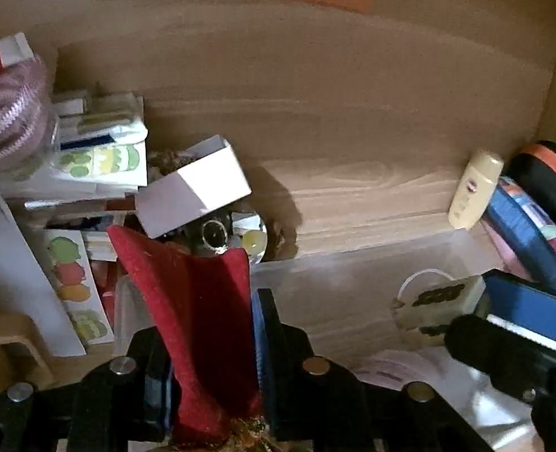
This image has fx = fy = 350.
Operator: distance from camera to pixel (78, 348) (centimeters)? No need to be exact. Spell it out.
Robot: Twenty centimetres
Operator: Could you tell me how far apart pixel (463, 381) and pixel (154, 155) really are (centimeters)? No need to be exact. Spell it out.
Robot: Twenty-six centimetres
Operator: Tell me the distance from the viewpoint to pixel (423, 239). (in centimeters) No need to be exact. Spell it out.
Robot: Twenty-four centimetres
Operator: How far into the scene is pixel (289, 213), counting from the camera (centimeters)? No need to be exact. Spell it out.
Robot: Thirty-four centimetres
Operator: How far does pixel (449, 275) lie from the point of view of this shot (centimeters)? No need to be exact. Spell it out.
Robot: Twenty-three centimetres
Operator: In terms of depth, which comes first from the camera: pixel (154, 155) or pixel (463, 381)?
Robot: Pixel (463, 381)
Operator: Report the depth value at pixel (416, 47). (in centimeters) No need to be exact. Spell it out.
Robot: Twenty-six centimetres
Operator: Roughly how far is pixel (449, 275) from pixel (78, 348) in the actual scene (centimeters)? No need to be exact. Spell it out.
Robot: Twenty-seven centimetres
